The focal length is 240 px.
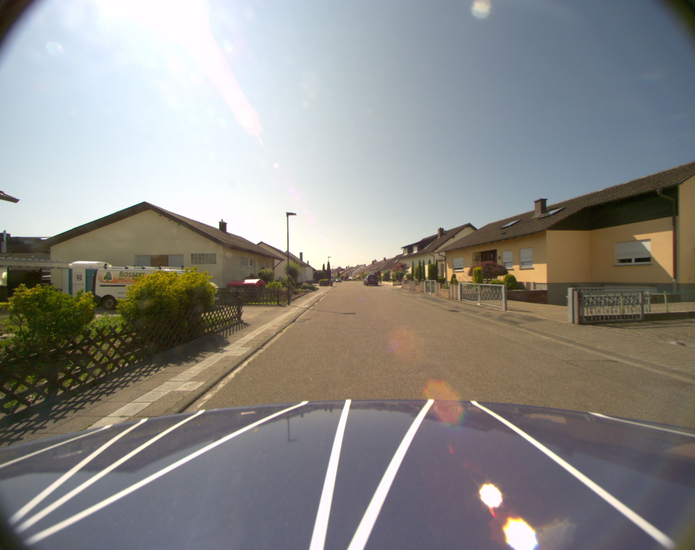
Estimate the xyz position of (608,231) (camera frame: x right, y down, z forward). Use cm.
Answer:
(1524, -274, 1433)

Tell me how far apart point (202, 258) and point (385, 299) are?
1286 cm

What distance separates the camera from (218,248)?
1663 centimetres

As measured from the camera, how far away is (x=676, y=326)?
703 centimetres

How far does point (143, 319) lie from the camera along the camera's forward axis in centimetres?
511

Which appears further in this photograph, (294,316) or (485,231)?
(485,231)

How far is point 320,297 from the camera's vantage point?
19.5 m

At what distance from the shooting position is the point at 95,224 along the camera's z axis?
635 inches

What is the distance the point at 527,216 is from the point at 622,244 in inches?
299

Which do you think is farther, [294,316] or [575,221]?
[575,221]

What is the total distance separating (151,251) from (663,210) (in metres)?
29.4

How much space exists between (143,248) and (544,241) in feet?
85.6

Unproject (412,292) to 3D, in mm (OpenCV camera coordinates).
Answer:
(5800, 1358, 22342)

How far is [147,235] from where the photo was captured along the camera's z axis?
54.6 feet

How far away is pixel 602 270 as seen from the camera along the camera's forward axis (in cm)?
1467

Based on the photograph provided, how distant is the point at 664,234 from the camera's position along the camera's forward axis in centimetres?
1206

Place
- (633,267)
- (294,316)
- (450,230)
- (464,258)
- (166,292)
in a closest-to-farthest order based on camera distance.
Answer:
(166,292), (294,316), (633,267), (464,258), (450,230)

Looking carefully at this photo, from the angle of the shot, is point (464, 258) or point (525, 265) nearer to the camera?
point (525, 265)

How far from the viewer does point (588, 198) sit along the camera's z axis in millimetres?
16404

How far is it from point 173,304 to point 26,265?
1251 centimetres

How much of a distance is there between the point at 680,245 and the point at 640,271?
1.83m

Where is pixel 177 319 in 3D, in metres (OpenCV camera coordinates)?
(-3.84, 0.93, 5.45)

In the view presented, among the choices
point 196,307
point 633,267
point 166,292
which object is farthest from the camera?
point 633,267
